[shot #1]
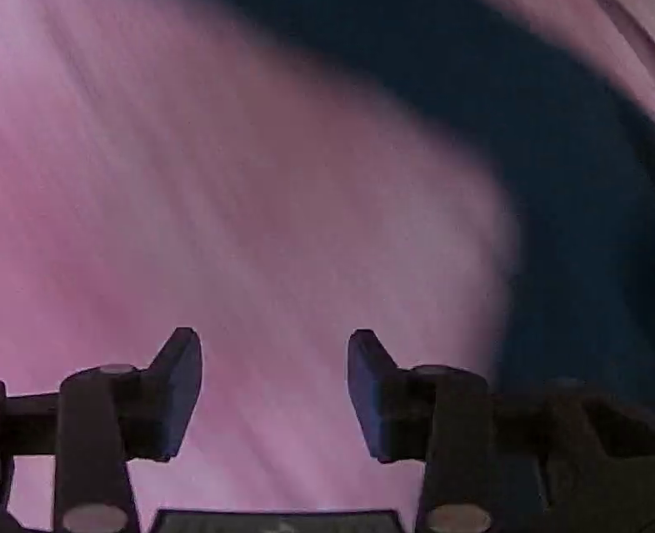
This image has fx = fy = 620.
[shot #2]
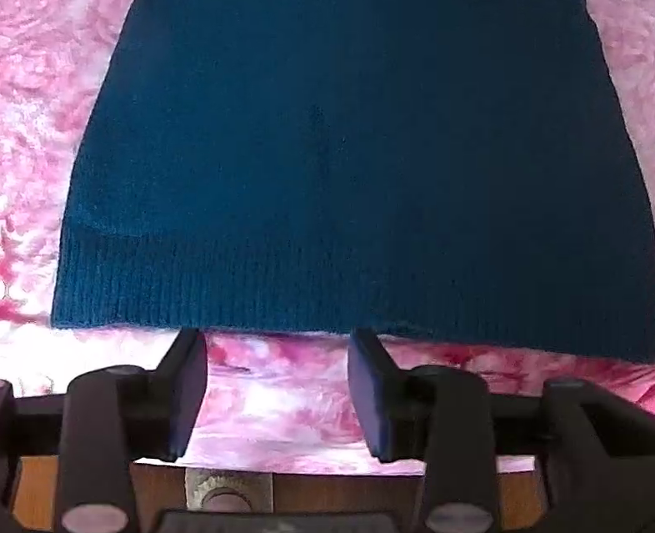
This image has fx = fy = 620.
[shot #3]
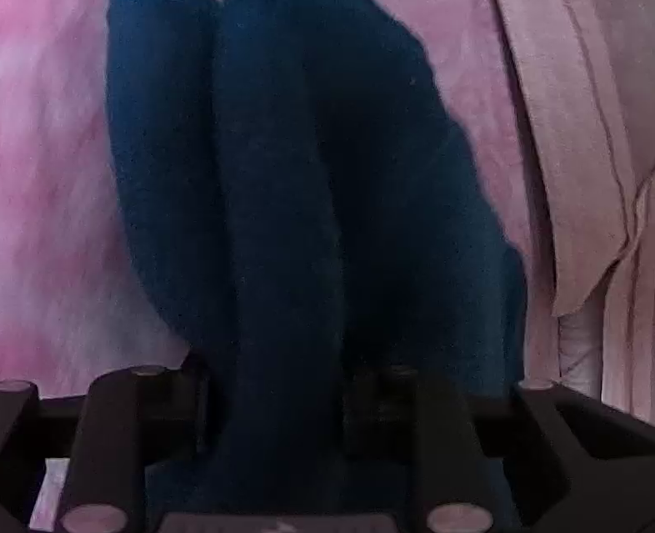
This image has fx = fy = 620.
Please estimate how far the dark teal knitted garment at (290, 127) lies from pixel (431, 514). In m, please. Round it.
0.08
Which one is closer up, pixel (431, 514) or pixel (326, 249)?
pixel (431, 514)
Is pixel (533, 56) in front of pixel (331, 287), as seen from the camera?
no
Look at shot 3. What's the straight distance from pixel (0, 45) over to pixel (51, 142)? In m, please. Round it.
0.03
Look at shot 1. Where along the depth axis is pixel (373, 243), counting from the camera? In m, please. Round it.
0.28
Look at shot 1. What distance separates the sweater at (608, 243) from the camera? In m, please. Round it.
0.41
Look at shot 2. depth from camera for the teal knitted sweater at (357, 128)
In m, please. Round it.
0.47
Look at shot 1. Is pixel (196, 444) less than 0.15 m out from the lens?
no
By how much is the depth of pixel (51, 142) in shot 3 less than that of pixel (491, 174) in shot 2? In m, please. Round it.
0.31
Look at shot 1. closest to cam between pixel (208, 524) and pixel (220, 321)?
pixel (208, 524)
